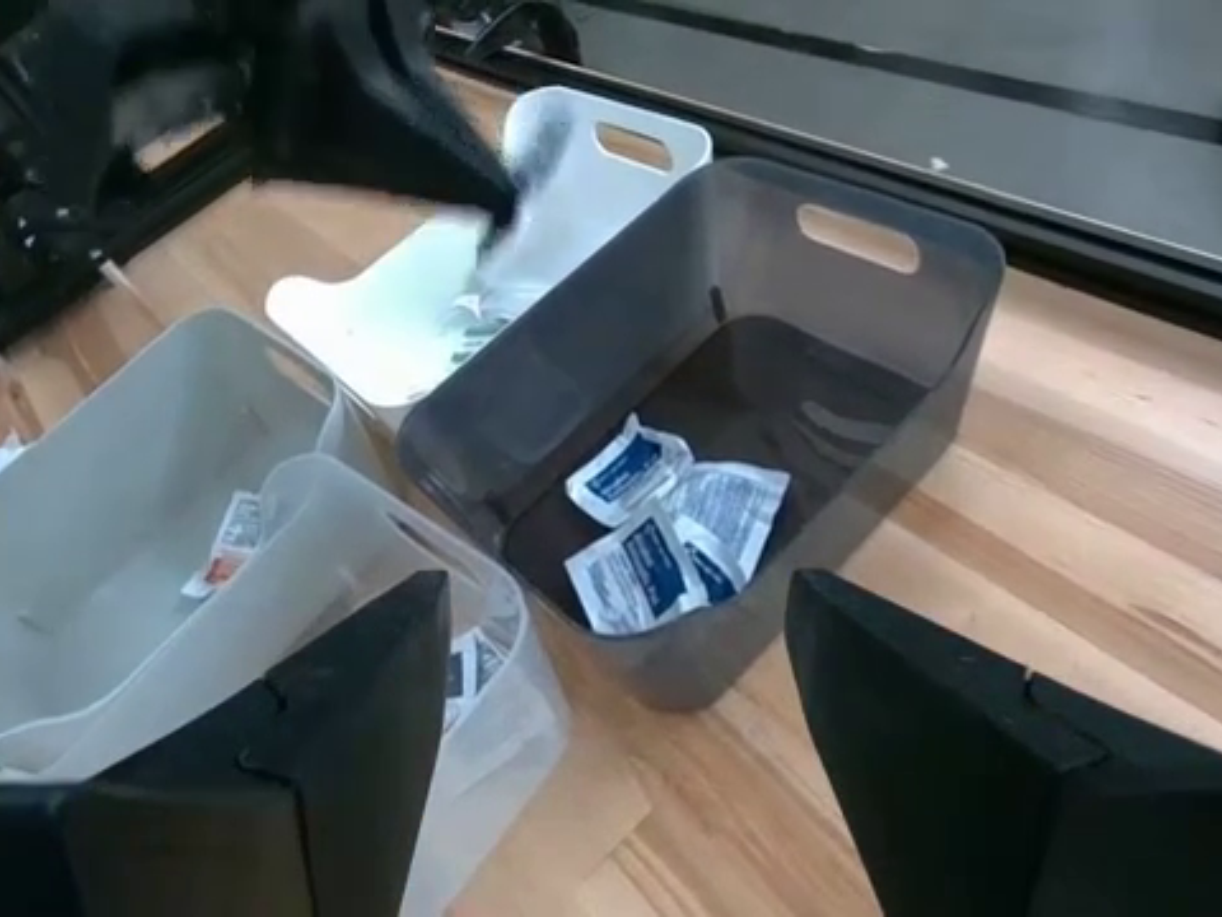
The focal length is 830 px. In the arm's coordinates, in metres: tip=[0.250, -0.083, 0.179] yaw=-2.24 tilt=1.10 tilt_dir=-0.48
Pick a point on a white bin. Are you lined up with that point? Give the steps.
White bin: at (484, 255)
Where the gripper would land if lowered straight down: (809, 914)
Offset right in the image ≈ -0.110 m
Offset up in the image ≈ 0.329 m
Image right, in the arm's axes = (cos(yaw), sin(yaw)) = (cos(-2.24), sin(-2.24)) = (-0.620, -0.784)
Image up, in the arm's axes = (-sin(yaw), cos(yaw)) = (0.784, -0.620)
Move = offset right × image right + offset up × image up = -0.110 × (-0.620, -0.784) + 0.329 × (0.784, -0.620) = (0.326, -0.118) m
New position = tip + move = (0.250, -0.083) + (0.326, -0.118) = (0.576, -0.201) m
Distance to move = √(0.326² + (-0.118)²) = 0.347 m
Lined up (within 0.02 m)? 0.347 ≥ 0.02, so no
